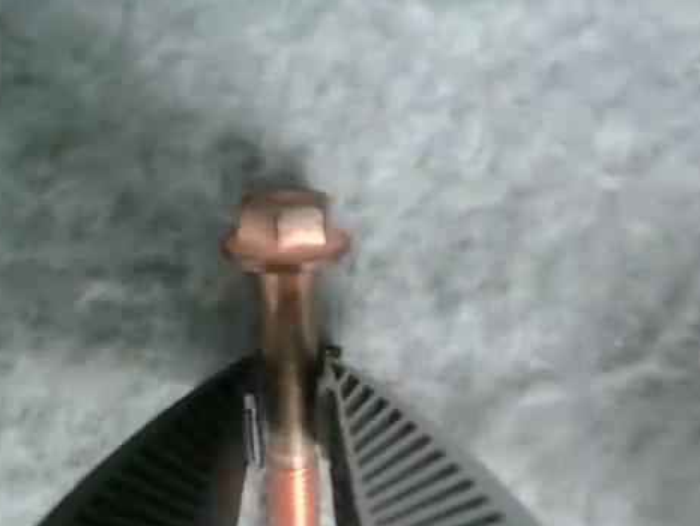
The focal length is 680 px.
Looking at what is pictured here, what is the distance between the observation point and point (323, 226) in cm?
10.6

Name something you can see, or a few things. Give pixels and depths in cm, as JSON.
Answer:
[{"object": "copper bolt", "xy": [292, 268], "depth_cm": 10.6}]

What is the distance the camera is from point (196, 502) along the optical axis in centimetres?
9.5

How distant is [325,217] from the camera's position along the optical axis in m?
0.107

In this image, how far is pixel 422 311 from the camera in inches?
5.04

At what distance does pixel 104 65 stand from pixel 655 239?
0.339ft

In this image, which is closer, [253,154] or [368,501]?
[368,501]

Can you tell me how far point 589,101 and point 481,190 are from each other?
0.078 ft

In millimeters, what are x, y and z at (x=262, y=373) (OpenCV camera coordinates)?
(-15, 19, 118)

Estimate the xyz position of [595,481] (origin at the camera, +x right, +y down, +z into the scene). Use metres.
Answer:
(0.049, 0.044, 0.140)

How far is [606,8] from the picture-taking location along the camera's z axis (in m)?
0.119

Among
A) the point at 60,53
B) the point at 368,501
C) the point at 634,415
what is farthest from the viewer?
the point at 634,415

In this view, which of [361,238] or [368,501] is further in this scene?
[361,238]

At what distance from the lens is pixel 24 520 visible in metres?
0.130

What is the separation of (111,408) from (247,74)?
0.067 meters

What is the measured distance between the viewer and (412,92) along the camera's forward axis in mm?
119

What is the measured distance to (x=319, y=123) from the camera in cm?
11.9

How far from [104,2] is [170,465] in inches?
2.97
